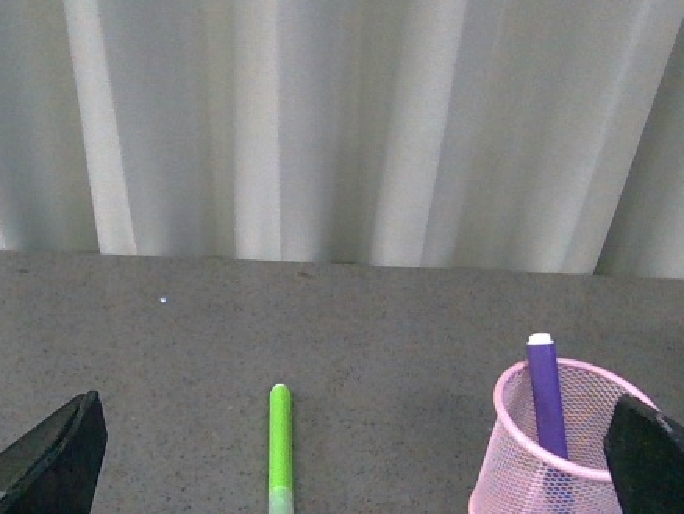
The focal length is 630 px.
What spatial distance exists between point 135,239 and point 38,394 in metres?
0.22

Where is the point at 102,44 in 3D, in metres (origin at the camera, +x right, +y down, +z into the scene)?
(-0.203, -0.180, 0.521)

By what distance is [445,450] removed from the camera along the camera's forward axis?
442mm

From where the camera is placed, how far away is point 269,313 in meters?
0.57

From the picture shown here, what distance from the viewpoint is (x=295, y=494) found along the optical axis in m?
0.39

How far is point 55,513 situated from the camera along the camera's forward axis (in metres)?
0.08

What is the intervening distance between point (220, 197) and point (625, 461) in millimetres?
604

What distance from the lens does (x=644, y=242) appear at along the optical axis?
719 mm

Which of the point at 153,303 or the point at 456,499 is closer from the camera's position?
the point at 456,499

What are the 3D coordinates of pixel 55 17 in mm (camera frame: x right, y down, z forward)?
(-261, -218, 557)

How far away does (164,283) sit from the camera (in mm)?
603

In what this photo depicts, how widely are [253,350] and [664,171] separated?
1.538ft

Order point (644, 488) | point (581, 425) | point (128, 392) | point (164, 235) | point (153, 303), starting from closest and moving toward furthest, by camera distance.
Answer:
point (644, 488)
point (581, 425)
point (128, 392)
point (153, 303)
point (164, 235)

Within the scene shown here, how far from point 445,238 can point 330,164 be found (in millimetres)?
146

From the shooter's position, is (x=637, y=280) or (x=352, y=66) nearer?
(x=352, y=66)

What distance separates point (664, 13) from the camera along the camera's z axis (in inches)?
21.71

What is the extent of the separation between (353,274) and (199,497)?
0.32 metres

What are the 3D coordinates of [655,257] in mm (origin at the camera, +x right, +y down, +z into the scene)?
(345, 1, 715)

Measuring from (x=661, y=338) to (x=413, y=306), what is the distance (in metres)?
0.23

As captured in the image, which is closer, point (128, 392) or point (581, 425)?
point (581, 425)

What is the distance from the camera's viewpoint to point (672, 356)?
0.57 meters

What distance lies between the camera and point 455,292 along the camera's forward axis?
2.088ft

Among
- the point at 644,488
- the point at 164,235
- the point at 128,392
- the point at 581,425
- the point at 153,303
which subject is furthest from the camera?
the point at 164,235
